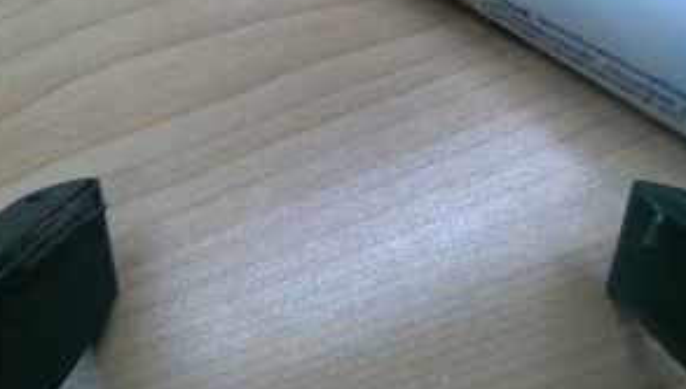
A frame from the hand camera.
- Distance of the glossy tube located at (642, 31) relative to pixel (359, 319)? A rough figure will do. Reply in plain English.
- The real-world distance between pixel (359, 319) and the glossy tube located at (642, 31) is approximately 8 centimeters.
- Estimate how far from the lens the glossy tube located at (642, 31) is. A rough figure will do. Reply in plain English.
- The depth of the glossy tube located at (642, 31) is 10 centimeters.
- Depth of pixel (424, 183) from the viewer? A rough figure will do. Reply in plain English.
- In this image, the depth of pixel (424, 183) is roughly 11 centimeters.
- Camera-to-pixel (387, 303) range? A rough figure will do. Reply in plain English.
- Pixel (387, 303) appears at a camera distance of 10 centimeters.
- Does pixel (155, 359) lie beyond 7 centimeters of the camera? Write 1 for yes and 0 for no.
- 1
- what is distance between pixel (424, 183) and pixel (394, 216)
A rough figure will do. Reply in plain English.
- Measured point to point, pixel (424, 183) and pixel (394, 216) are 1 centimeter apart.
